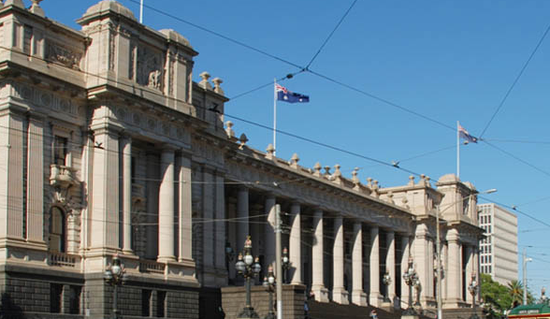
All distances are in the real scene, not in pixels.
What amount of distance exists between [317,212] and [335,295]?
8030 millimetres

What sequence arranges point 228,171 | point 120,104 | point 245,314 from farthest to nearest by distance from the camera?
point 228,171
point 120,104
point 245,314

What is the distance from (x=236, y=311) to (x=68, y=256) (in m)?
13.2

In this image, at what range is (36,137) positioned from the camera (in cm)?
4487

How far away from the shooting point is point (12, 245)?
4263cm

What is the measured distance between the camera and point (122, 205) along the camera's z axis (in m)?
48.8

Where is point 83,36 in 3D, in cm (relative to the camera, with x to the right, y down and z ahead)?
(-1114, -714, 4870)

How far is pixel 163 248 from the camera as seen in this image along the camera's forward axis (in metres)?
51.7

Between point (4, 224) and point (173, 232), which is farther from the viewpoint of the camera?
point (173, 232)

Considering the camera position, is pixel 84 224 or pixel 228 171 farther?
pixel 228 171

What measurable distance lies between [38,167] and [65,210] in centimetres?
327

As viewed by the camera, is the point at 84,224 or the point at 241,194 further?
the point at 241,194

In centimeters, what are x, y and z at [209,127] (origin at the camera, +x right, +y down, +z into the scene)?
(-456, -220, 5832)

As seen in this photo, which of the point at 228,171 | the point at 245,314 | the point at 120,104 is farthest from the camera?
the point at 228,171

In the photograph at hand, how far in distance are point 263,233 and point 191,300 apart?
69.0 feet

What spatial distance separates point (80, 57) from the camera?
48925 millimetres

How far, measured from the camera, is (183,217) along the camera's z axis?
5335 centimetres

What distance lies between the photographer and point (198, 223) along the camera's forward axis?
5705 centimetres

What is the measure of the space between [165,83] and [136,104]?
13.1 feet

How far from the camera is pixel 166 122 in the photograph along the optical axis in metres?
52.3

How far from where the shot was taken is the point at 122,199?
4894 centimetres

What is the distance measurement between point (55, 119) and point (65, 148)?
196 centimetres

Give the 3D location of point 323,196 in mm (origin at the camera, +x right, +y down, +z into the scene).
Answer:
(4503, 3507, 79715)
